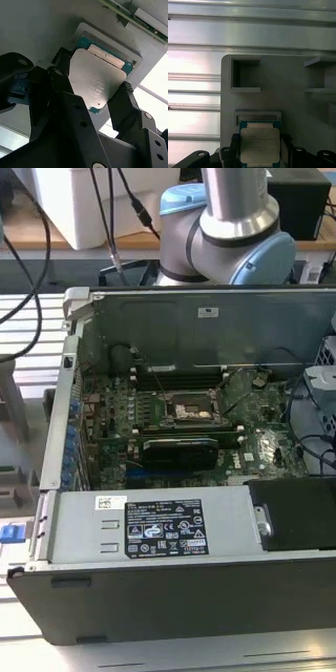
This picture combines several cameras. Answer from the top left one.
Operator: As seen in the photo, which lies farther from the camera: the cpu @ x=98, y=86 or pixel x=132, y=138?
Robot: the cpu @ x=98, y=86
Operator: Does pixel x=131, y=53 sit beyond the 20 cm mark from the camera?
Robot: no
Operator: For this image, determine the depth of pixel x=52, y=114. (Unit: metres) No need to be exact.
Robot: 0.09 m
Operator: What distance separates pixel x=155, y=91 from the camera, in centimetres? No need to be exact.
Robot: 19 cm
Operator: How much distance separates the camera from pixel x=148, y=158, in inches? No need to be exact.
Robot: 3 in
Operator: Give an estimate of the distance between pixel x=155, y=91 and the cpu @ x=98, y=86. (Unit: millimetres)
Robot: 70 mm
